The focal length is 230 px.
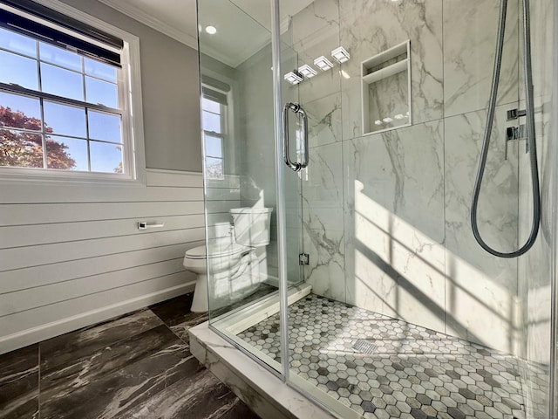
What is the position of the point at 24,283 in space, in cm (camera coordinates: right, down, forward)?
(-166, 48, 151)

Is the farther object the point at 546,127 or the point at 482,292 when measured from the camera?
the point at 482,292

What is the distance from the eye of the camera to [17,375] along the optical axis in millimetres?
1245

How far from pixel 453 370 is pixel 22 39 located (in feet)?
10.7

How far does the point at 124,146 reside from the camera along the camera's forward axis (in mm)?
1996

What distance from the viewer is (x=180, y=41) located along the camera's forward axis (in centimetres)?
226

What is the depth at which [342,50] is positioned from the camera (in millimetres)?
1759

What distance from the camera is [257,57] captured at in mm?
1859

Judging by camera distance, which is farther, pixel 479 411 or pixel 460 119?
pixel 460 119

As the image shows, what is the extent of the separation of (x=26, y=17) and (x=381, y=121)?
2515 mm

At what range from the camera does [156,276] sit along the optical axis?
2094 millimetres

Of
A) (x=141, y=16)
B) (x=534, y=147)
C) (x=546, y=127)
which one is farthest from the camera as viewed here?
(x=141, y=16)

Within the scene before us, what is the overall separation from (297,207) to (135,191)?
139 cm

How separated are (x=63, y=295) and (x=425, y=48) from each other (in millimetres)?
2914

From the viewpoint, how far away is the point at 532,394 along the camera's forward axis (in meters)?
0.83

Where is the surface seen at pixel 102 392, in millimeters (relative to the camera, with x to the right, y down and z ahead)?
(-854, 884, 1120)

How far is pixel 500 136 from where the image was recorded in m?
1.18

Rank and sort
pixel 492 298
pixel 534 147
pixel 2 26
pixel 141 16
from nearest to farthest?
pixel 534 147 < pixel 492 298 < pixel 2 26 < pixel 141 16

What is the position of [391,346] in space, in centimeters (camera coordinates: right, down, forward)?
(64, 77, 131)

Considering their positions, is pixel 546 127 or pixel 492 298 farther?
pixel 492 298

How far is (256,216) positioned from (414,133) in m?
1.29

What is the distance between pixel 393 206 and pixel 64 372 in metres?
2.19

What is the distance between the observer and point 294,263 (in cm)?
175
